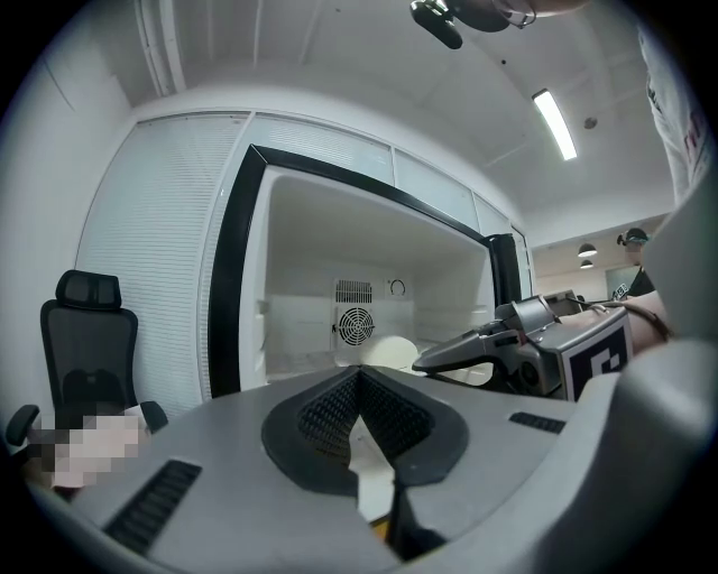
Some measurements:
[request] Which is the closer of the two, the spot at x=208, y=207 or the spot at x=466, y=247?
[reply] the spot at x=466, y=247
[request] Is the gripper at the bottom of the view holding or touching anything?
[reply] Its dark textured jaws seem to be closed around nothing clearly visible, so I can't see it holding an object.
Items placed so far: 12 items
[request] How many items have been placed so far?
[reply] 12 items
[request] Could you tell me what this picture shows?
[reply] A fisheye view over a grey gripper faces an open, white-lined compartment with a dark frame, with another gripper-like device at the right and a black office chair at the left.
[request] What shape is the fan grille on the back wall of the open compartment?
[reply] Round
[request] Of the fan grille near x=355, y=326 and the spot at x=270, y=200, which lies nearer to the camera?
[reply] the spot at x=270, y=200
